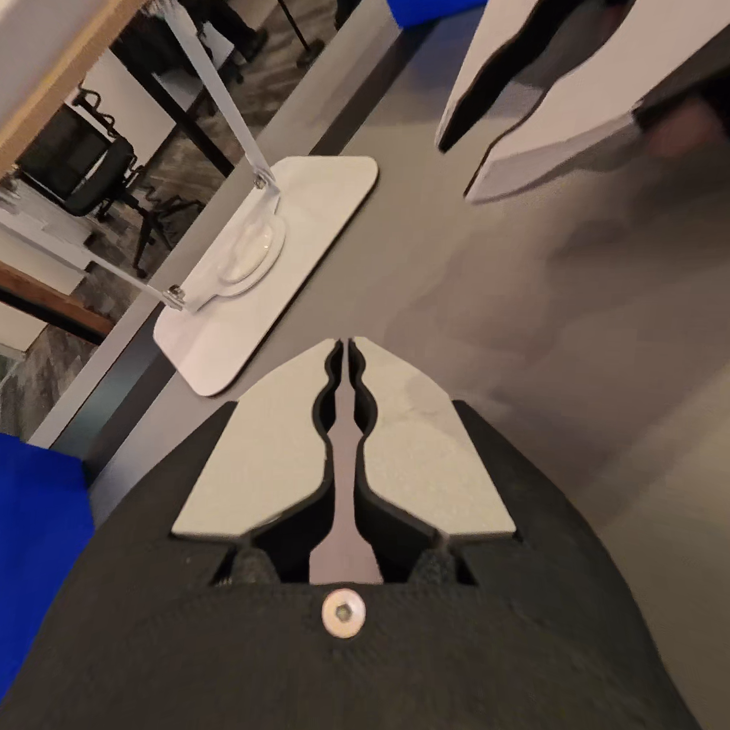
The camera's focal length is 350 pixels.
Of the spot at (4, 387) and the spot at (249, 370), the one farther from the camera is the spot at (4, 387).
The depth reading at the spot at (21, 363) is 3.043 meters.
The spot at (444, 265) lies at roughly 0.200 meters from the camera.
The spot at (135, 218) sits 3.167 meters from the camera.
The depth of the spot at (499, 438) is 0.084 meters.
